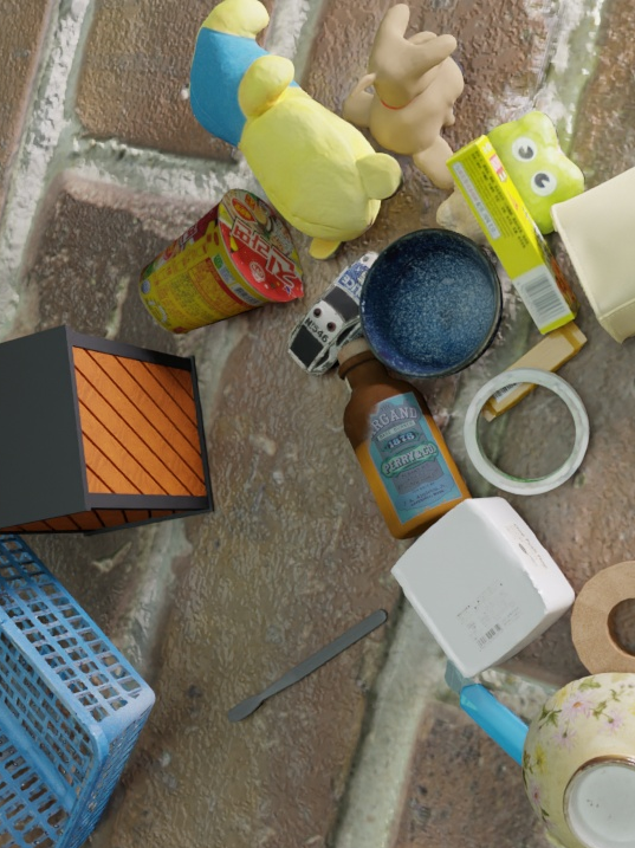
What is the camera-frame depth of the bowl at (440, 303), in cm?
84.1
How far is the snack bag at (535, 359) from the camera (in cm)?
83.0
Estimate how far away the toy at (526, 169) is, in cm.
83.5
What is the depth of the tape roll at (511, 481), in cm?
81.6
